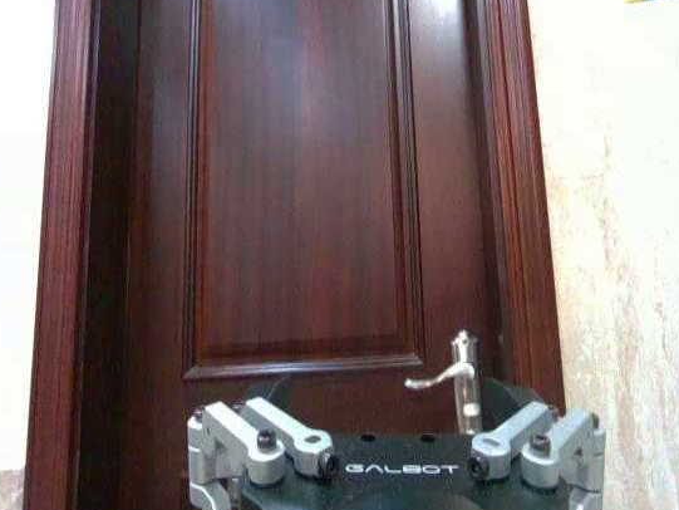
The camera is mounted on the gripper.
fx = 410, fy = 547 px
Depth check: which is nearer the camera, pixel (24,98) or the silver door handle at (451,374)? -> The silver door handle at (451,374) sits closer.
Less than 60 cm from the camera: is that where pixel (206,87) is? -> No.
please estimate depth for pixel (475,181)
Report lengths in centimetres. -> I'd say 68.4 cm.
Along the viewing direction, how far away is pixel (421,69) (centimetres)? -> Estimated at 73.3 cm.
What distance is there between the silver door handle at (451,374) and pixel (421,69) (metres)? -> That's roughly 0.408 m.
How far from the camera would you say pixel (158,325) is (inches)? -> I'd say 29.8 in.
